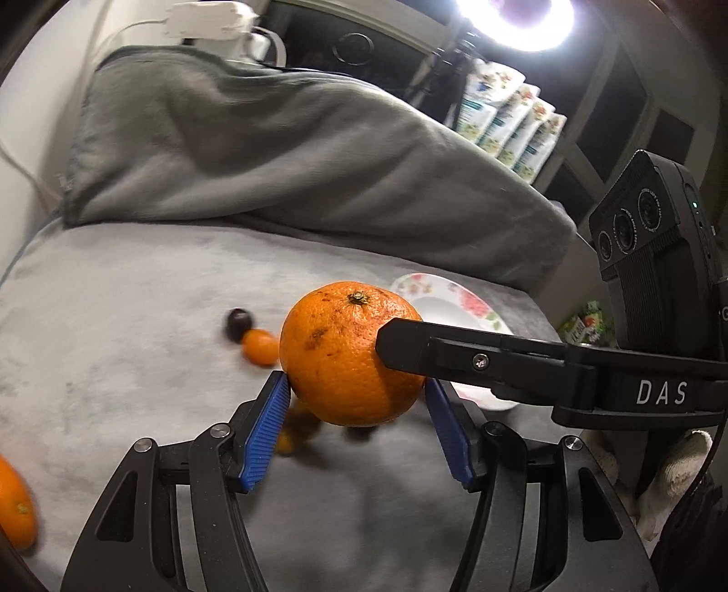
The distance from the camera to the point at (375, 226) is 346 millimetres.
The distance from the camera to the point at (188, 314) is 190 millimetres.
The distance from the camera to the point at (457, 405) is 89 millimetres.
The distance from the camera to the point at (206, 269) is 230 millimetres.
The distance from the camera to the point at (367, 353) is 107 millimetres.
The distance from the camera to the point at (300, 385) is 111 millimetres.
